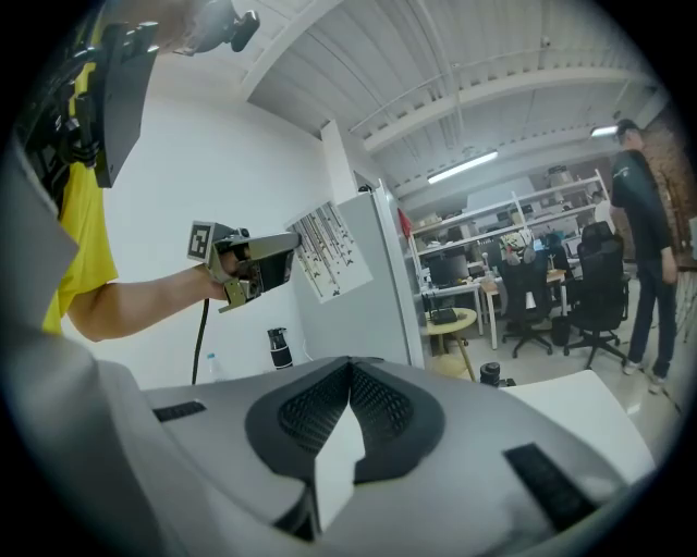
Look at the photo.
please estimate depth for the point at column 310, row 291 2.6 feet.
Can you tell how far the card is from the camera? 0.8 feet.
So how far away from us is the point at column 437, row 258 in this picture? 10.7 feet.
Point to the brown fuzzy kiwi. I don't see the brown fuzzy kiwi anywhere in the frame.
